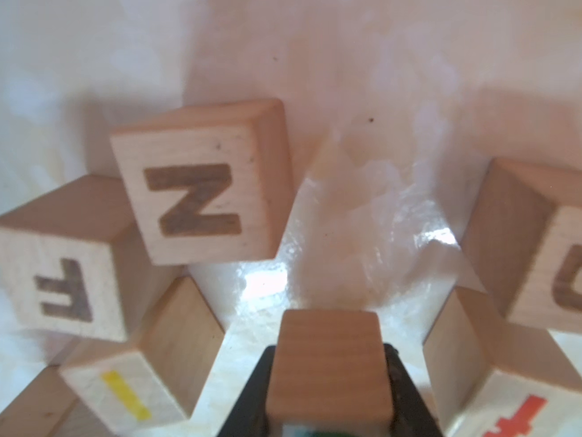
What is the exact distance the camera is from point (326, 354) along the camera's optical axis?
0.08 m

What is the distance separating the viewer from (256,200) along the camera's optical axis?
0.210 ft

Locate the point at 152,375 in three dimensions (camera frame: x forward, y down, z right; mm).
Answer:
(91, 40, -38)

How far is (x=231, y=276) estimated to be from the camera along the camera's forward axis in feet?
0.36

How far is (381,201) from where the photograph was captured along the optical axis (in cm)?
9.0

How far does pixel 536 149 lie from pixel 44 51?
0.461 ft

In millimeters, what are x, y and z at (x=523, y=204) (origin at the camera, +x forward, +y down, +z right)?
(64, -3, 55)

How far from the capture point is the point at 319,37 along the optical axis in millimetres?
74

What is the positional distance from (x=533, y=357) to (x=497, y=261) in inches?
1.18

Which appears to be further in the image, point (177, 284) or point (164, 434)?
point (164, 434)

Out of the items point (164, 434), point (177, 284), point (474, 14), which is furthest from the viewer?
point (164, 434)

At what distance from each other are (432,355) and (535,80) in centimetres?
8.7

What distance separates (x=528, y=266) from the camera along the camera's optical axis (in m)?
0.06

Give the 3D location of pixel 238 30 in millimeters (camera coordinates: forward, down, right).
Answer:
(77, -46, -13)

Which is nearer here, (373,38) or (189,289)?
(373,38)

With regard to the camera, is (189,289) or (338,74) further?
(189,289)

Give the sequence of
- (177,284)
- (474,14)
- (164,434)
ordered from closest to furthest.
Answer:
(474,14) → (177,284) → (164,434)

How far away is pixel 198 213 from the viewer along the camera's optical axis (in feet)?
0.22

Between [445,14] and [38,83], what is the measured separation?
114mm

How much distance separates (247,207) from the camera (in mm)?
65

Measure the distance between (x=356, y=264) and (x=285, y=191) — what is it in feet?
0.12

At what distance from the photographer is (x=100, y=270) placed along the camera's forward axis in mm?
77

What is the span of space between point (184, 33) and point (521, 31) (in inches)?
3.42
